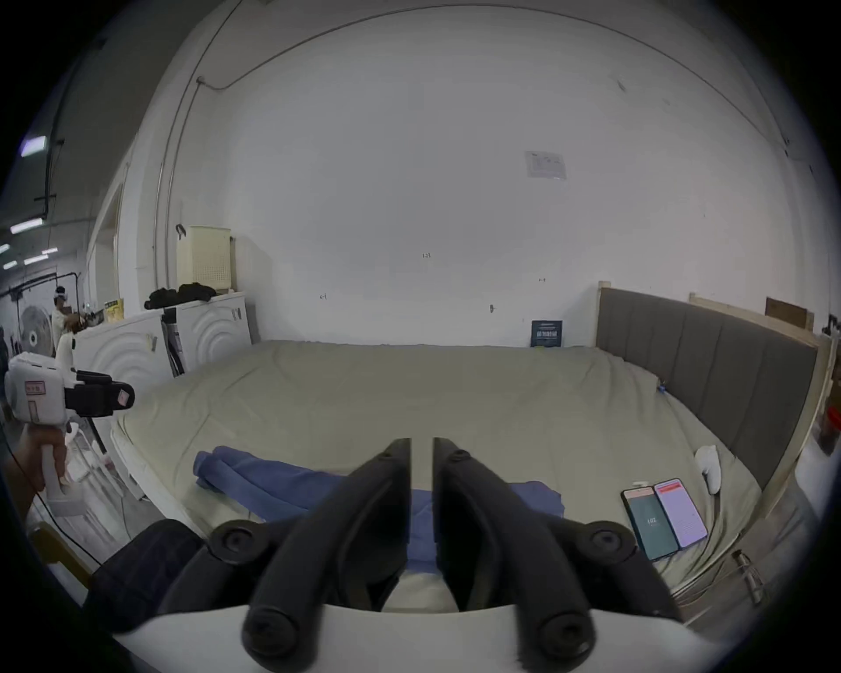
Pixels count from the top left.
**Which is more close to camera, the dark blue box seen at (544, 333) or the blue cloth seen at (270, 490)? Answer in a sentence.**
The blue cloth is closer.

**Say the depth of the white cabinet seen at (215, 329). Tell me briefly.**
Estimated at 1181 mm.

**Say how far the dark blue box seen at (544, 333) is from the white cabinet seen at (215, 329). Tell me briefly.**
~1926 mm

